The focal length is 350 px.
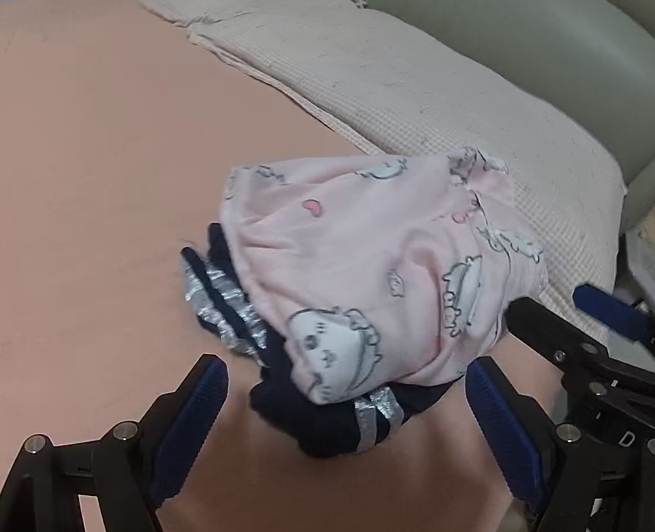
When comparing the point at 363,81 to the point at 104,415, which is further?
the point at 363,81

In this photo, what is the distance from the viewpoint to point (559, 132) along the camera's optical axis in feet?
1.305

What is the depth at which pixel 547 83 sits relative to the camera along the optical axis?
0.484 meters

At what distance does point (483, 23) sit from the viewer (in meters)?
0.506

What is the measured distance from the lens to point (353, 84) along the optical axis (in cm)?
37.2

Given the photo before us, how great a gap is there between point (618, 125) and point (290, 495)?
71.5 cm

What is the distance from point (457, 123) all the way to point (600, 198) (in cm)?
20.7

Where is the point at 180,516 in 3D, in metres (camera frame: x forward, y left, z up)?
(0.137, 0.080, -0.132)

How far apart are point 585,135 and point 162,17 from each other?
77.9 centimetres

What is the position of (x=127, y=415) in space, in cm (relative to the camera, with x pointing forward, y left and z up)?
(15.5, 11.0, -8.1)

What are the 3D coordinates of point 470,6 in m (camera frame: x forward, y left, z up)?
(0.505, -0.275, 0.517)

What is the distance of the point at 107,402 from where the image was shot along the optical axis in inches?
6.07

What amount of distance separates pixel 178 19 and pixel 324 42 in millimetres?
292

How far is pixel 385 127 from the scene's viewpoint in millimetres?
339

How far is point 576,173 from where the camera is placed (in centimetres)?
34.4

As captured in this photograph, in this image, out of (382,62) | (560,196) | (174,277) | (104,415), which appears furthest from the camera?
(382,62)

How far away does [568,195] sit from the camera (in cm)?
31.2

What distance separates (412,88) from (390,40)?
16.5 centimetres

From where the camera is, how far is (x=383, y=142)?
1.099ft

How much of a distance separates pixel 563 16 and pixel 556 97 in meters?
0.171

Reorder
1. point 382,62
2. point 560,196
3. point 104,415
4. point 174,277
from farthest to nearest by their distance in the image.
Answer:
point 382,62 > point 560,196 > point 174,277 > point 104,415

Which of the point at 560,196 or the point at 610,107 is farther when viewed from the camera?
the point at 610,107
